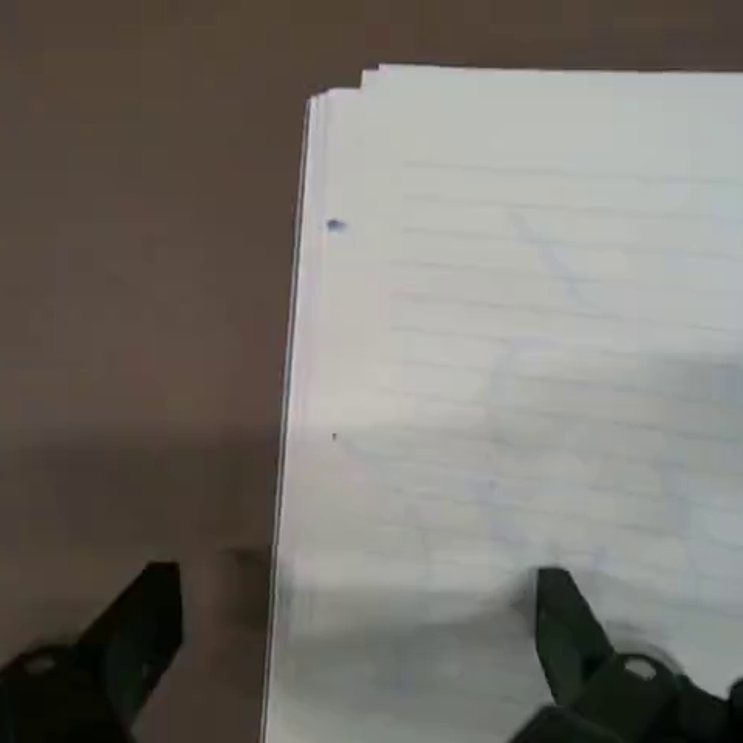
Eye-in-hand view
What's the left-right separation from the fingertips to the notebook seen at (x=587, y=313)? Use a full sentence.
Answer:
The left-right offset of the notebook seen at (x=587, y=313) with respect to the end effector is 2.1 in right.
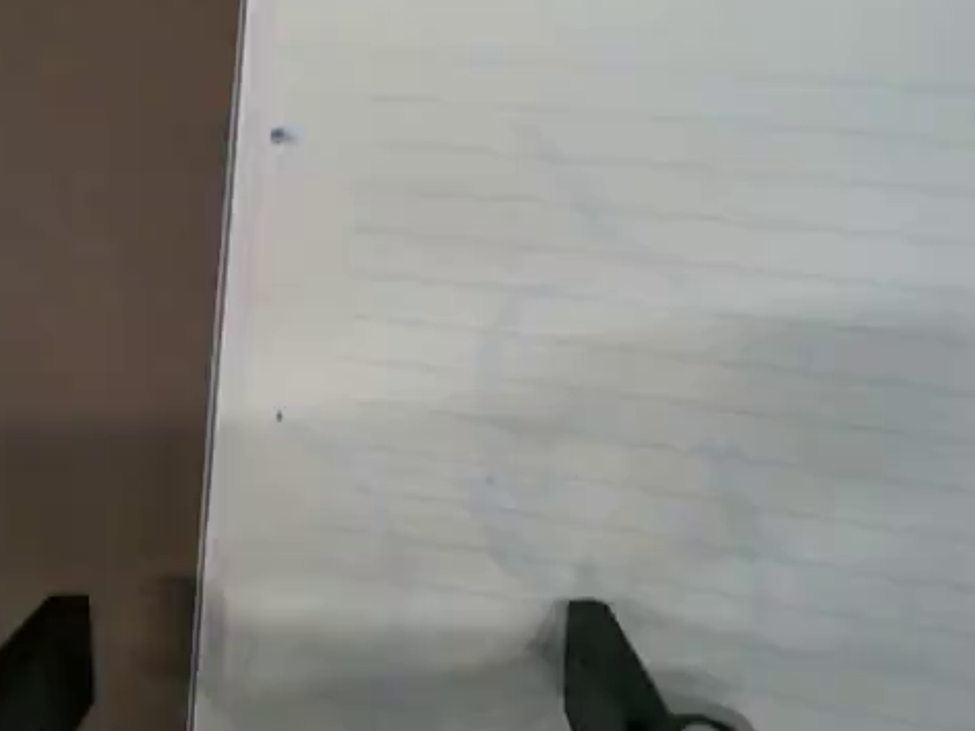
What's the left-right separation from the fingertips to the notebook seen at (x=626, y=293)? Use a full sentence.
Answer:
The left-right offset of the notebook seen at (x=626, y=293) with respect to the end effector is 2.1 in right.
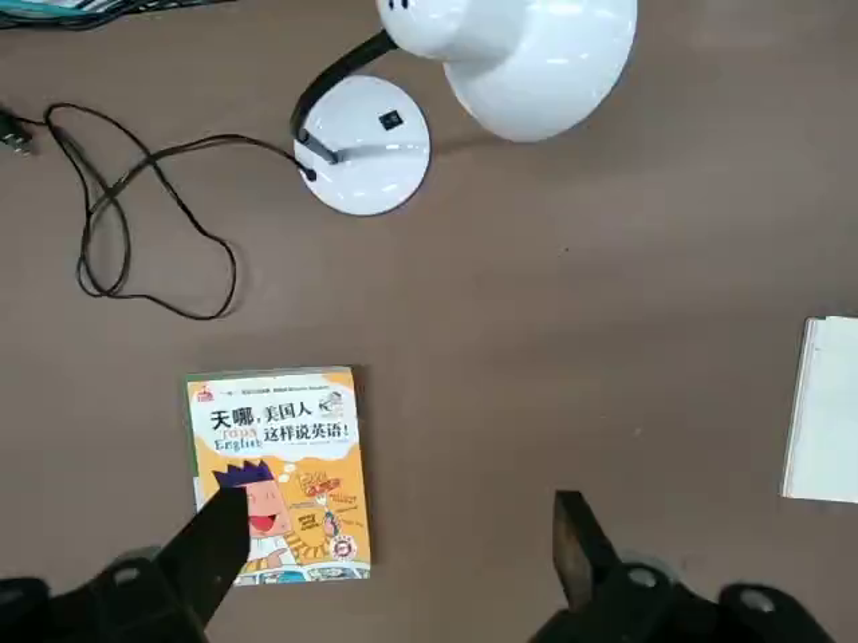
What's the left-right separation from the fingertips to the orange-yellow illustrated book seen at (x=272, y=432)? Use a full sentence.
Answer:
The left-right offset of the orange-yellow illustrated book seen at (x=272, y=432) with respect to the end effector is 6.5 in left.
